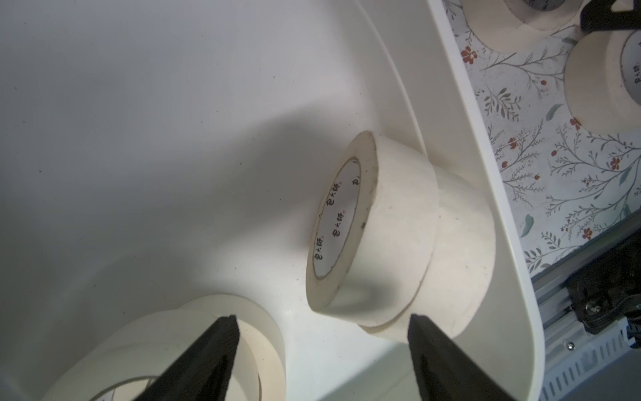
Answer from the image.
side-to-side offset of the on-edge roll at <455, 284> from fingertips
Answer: 6.4 centimeters to the right to line up with the on-edge roll at <455, 284>.
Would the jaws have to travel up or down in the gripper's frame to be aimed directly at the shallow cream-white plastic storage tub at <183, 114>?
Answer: In the tool frame, pointing straight at the shallow cream-white plastic storage tub at <183, 114> requires the gripper to move up.
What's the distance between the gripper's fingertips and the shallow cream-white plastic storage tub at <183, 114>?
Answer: roughly 19.0 centimeters
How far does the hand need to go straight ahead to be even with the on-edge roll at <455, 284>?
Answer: Around 1.5 centimeters to go.
